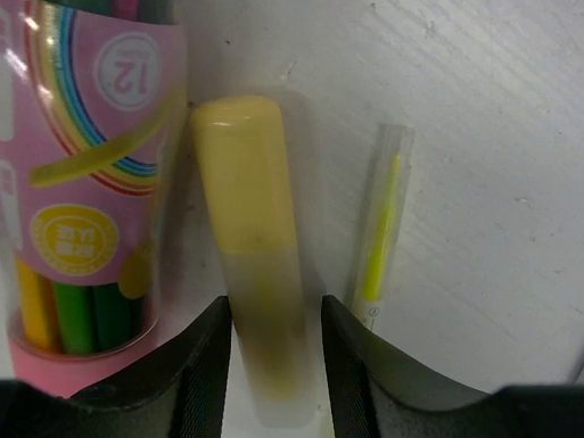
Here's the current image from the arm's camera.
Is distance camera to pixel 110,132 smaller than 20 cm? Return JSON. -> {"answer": true}
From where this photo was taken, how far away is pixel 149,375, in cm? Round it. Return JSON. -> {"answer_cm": 8}
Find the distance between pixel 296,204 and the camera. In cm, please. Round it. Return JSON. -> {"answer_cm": 14}
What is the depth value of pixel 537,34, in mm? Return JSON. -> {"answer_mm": 116}
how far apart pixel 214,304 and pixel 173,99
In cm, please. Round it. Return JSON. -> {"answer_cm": 6}
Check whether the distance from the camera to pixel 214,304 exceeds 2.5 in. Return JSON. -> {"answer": true}
